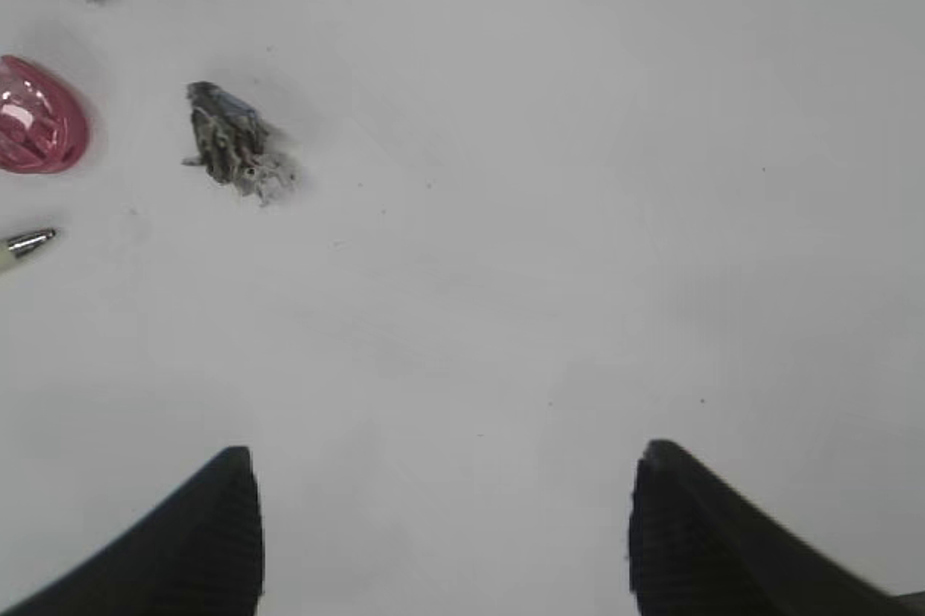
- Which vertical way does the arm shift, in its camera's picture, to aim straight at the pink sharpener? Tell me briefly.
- Looks like up.
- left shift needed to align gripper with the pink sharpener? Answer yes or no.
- yes
